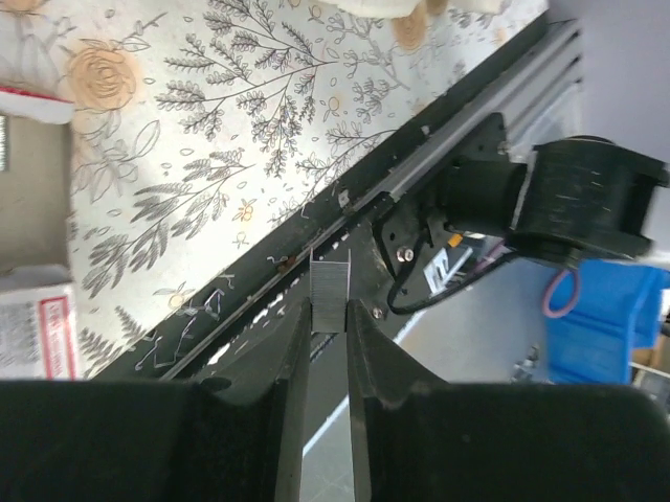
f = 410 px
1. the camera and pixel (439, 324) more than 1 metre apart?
No
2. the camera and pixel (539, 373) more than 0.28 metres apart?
Yes
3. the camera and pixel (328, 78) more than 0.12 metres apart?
Yes
